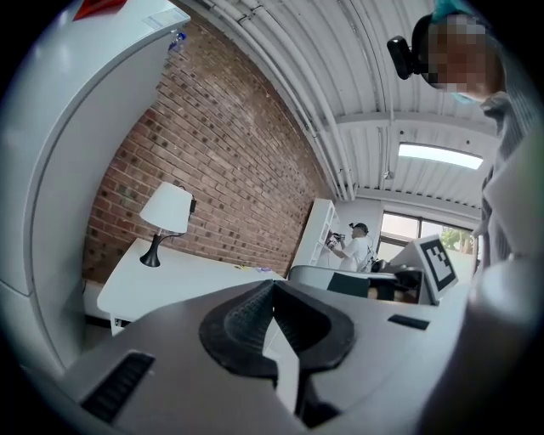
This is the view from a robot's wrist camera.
Input: Depth order question: does the spot at pixel x=222, y=266 come after the spot at pixel x=184, y=298 going away from the camera?
Output: Yes.
Input: What is the distance between the spot at pixel x=211, y=264 and the spot at pixel x=267, y=217, measured point to point, in centimetres?
Output: 74.9 centimeters.
Input: In this picture, how far from the camera is the spot at pixel x=389, y=251, in centimetres?
Output: 237.4 centimeters.
Input: Measure how far the spot at pixel x=350, y=196 and the spot at pixel x=172, y=273 are from each other. Report lengths in centimetres.
Output: 319.5 centimeters.
Input: What's the range from the camera to the spot at pixel x=350, y=196, in centimetres?
Output: 264.8 centimeters.
Input: Guess how far the spot at pixel x=211, y=264 is from the lens. Report lengths in centimetres.
Output: 83.0 centimeters.
Input: What distance is there between the spot at pixel x=184, y=298 and the spot at pixel x=389, y=251, in centimetres?
Output: 372.0 centimeters.
